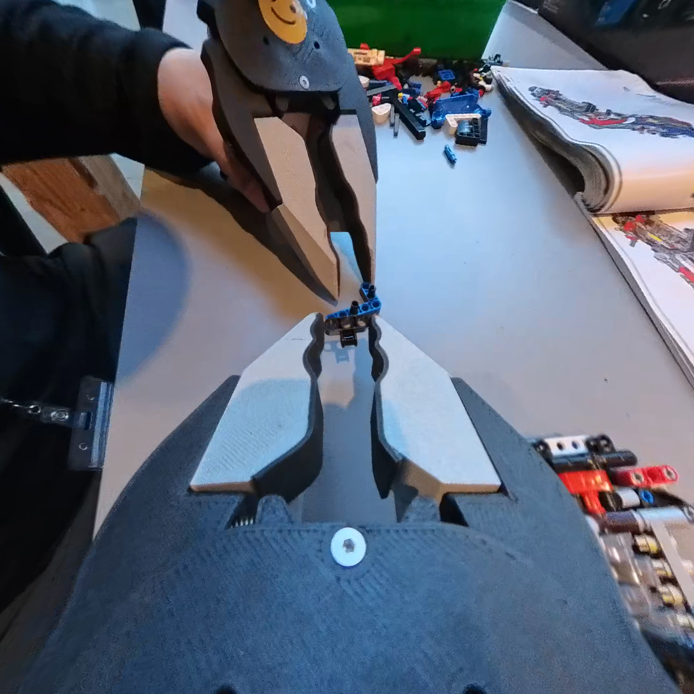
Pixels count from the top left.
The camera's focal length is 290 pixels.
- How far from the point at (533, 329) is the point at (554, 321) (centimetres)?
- Roughly 1.9 cm.
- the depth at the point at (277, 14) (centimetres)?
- Roughly 14.5 cm.
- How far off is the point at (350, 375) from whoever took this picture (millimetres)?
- Roughly 179 mm.
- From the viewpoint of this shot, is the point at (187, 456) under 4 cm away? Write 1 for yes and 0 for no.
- 0
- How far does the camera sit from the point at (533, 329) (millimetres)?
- Roughly 200 mm.
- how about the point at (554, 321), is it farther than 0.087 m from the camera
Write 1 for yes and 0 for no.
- 1
